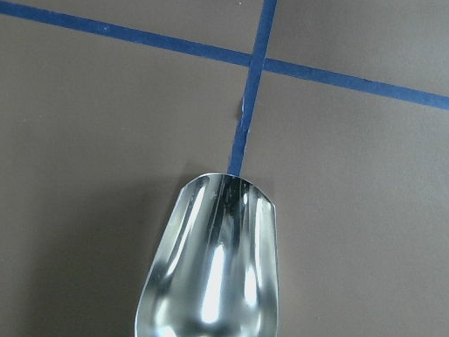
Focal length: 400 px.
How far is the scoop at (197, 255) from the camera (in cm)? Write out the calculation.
Real size ≈ 8.8 cm
Opposite edges: (155, 255), (275, 255)
Size in the image = 275 − 155 = 120 px
Depth = focal length × real size ÷ size in the image = 400 × 8.8 ÷ 120 = 29.3 cm
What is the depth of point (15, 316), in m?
0.306
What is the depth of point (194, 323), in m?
0.282
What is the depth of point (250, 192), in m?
0.304
